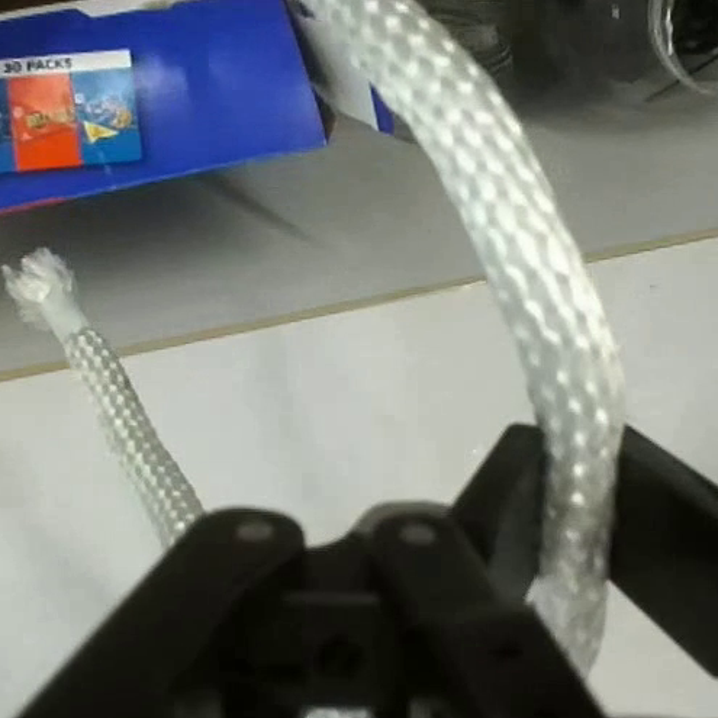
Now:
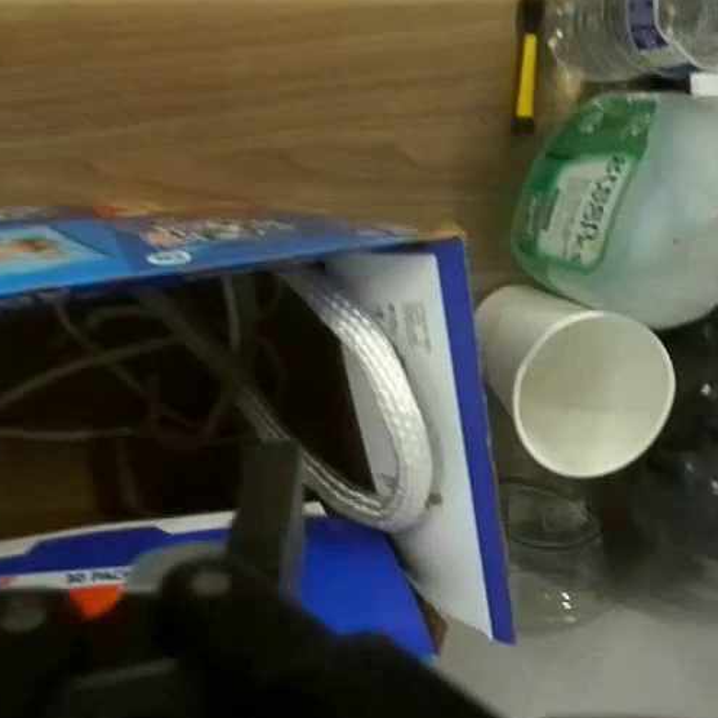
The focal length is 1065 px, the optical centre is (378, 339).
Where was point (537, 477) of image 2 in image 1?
[454, 5]
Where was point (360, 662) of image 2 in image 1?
on the gripper
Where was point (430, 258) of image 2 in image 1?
out of view
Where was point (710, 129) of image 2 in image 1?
out of view
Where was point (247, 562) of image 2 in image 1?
on the gripper
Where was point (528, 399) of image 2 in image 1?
out of view
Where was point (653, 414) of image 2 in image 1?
out of view
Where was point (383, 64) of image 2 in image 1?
out of view
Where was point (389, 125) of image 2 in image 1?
out of view
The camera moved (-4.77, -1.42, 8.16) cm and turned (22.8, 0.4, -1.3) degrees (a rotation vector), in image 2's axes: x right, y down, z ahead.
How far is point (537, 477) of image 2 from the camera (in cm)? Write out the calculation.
Same point in image 1: (454, 5)
Lens distortion: small
Corrected for the turn = (454, 5) rotated by (-22.8, -0.4, 1.3) degrees = (446, 441)
Parallax in x = 446 − 537 = -91 px
Pixels from centre = 446 − 378 = 68 px
Depth = (focal length × move right − pixels from centre × move ahead) / parallax = (1065 × (-4.77) − 68 × 8.16) / (-91) = (-5080.05 − 554.88) / (-91) = -5634.93 / (-91) = 61.9 cm
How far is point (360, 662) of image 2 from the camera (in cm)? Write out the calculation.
Same point in image 1: it moves with the camera, so can't triangulate
Depth by eye ≈ 9.5 cm
